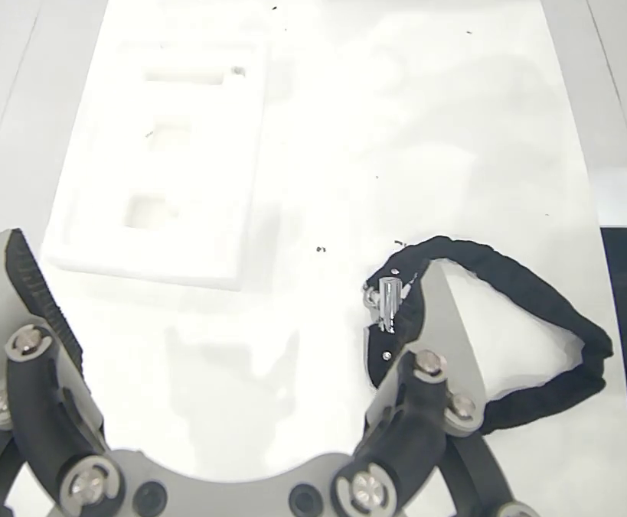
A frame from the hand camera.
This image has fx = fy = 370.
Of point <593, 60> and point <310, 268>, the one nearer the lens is point <310, 268>.
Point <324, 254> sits 39 cm from the camera.
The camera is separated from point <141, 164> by 36 cm.
